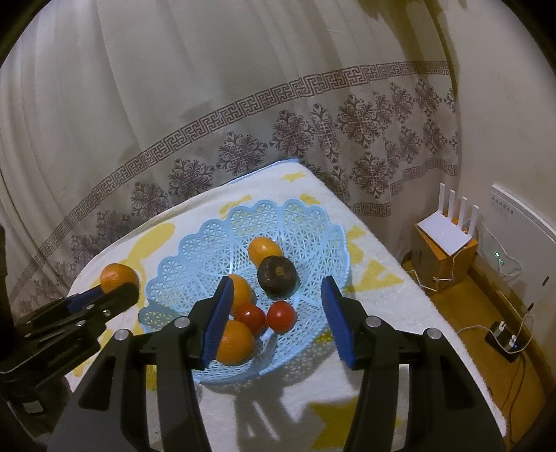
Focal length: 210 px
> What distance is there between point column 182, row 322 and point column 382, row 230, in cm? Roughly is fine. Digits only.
70
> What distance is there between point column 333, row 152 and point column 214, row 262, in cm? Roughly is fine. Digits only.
38
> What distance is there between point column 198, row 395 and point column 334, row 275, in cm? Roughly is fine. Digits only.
17
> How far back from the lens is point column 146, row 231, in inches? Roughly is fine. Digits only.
20
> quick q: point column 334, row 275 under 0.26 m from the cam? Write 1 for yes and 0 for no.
1
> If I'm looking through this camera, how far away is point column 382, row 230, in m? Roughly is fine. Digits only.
0.66
